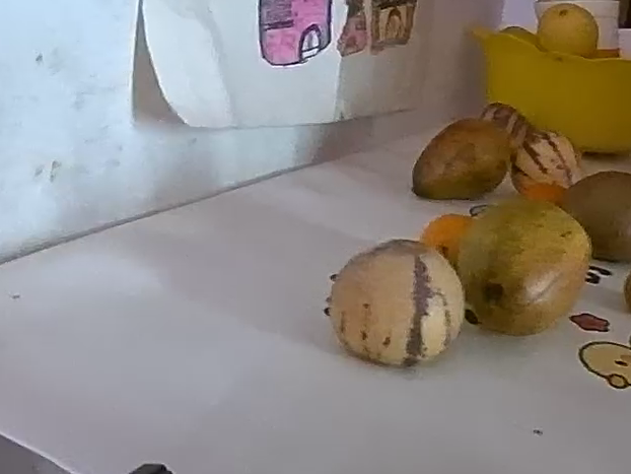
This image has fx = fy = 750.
<question>Horizontally in the camera view, the space between the striped melon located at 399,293 and the brown oval fruit located at 522,257 lies on which side of the brown oval fruit located at 522,257, right or left?</question>
<answer>left</answer>
<question>Is the pixel column number of the brown oval fruit located at 522,257 lower than that of the image's centre column?</question>
<answer>no</answer>
<question>To move the yellow bowl located at 596,100 toward the middle of the image, do I slide it right or left?</question>
<answer>left</answer>
